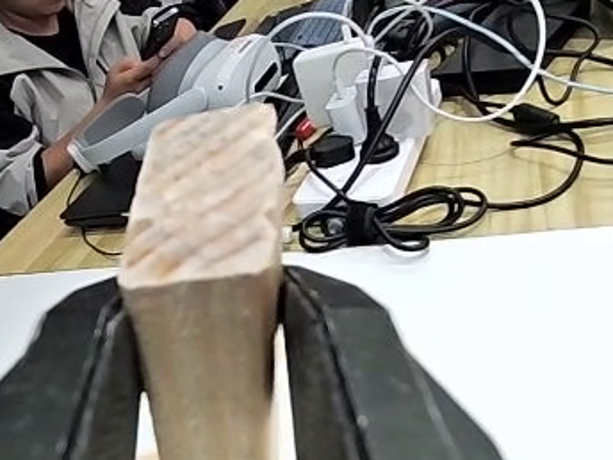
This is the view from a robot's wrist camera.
The z-distance from the camera to the spot at column 439, row 316 is 0.359 meters.
Between the spot at column 351, row 107 and the spot at column 535, row 295, the one that comes first in depth is the spot at column 535, row 295.
The spot at column 73, row 311 has a depth from the camera of 0.074 meters.
The image puts the spot at column 407, row 22 at a depth of 0.555 meters.
The direct distance between the spot at column 73, row 311 and the spot at column 439, row 316 works out to 0.311 meters.
In this image, the depth of the spot at column 453, row 168 is roughly 0.506 meters.
